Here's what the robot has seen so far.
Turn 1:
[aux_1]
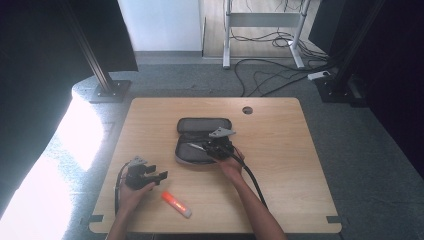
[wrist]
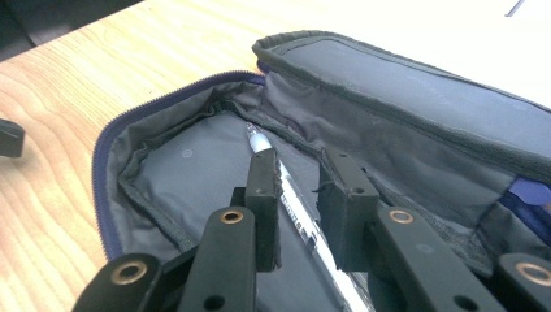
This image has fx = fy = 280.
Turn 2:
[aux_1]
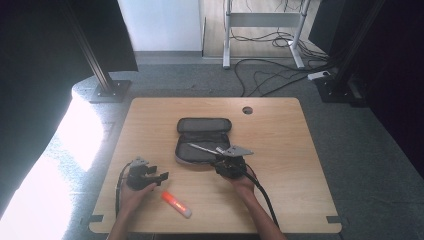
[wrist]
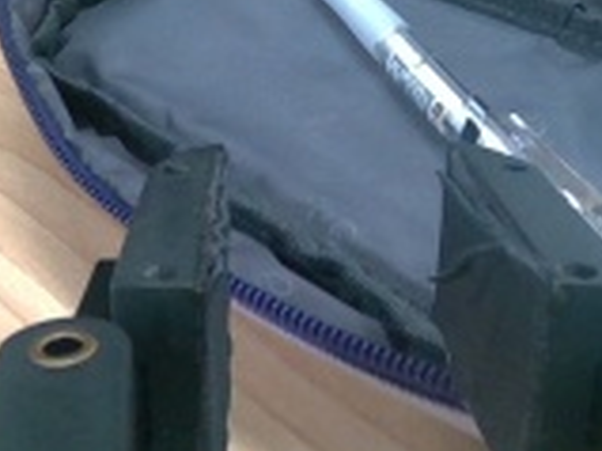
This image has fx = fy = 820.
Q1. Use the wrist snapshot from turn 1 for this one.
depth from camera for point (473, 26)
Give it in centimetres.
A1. 27.3 cm

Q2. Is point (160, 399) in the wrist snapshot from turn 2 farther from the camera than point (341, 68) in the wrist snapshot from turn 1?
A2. no

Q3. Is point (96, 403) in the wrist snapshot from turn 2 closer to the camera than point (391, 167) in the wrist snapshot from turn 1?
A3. yes

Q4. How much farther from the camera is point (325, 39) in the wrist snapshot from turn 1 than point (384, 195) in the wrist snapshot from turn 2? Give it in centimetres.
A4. 6.4 cm

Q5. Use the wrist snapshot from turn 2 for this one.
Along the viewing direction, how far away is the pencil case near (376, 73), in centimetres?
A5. 20.5 cm

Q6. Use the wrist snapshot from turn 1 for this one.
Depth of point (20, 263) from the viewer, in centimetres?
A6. 15.7 cm

